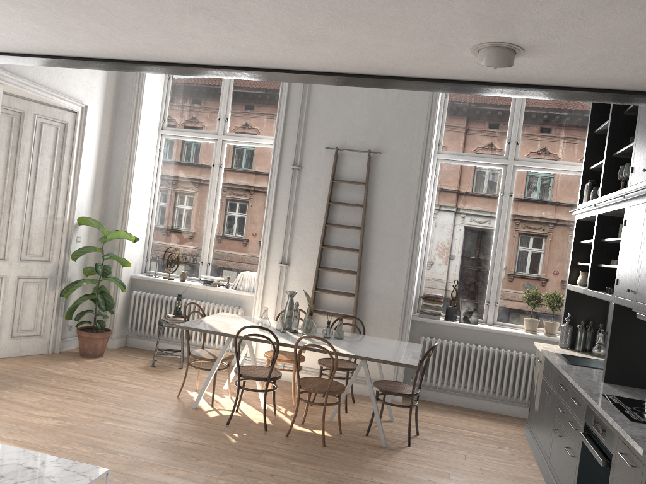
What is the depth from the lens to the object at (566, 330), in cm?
552.7
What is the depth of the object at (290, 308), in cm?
560.3
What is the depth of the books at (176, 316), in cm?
669.3
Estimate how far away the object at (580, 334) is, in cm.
543.9
